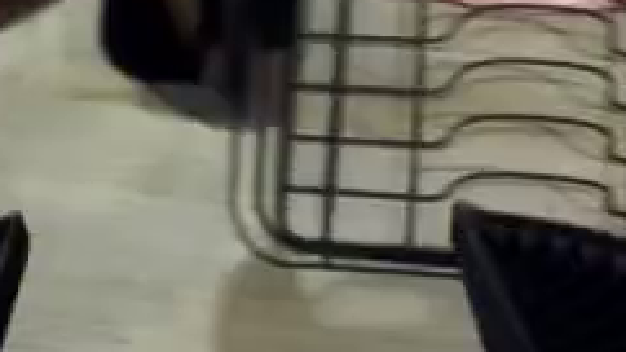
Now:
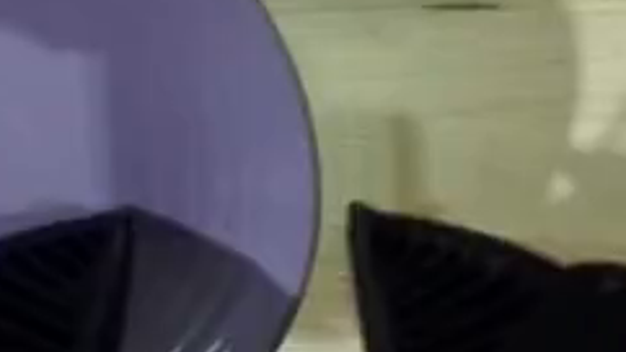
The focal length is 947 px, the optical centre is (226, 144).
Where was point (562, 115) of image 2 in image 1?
[6, 172]
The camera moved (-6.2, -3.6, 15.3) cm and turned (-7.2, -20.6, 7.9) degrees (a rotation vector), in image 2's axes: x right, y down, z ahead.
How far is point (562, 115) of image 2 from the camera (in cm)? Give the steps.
In image 1: (6, 172)
Lens distortion: small
With the camera's turn undone = (6, 172) rotated by (7.2, 20.6, -7.9) degrees = (348, 58)
Disparity in x = 348 - 562 = -214 px
Pixels from centre = 348 - 226 = 122 px
Depth = (focal length * move right - pixels from centre * move ahead) / disparity = (947 * (-6.2) - 122 * 15.3) / (-214) = (-5871.4 - 1866.6) / (-214) = -7738 / (-214) = 36.2 cm
